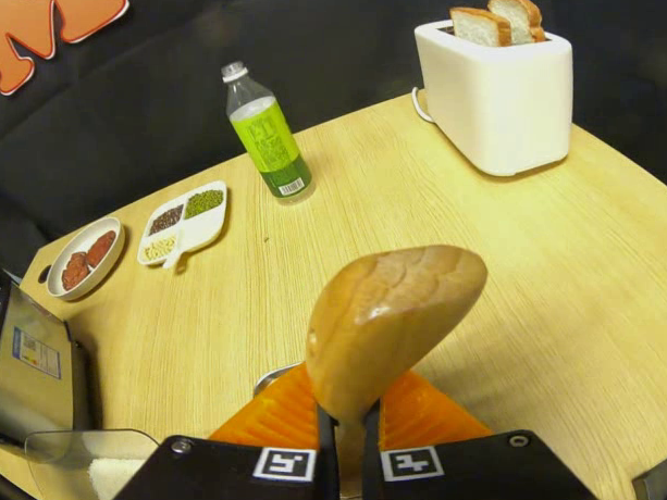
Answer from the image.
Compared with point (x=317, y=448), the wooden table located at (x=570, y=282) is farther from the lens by 0.143 meters.
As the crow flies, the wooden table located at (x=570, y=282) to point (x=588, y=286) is 0.016 meters.
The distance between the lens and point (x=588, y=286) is 0.217 meters.
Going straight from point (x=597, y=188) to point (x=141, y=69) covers 0.685 meters.
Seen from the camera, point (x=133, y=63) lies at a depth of 0.440 meters.
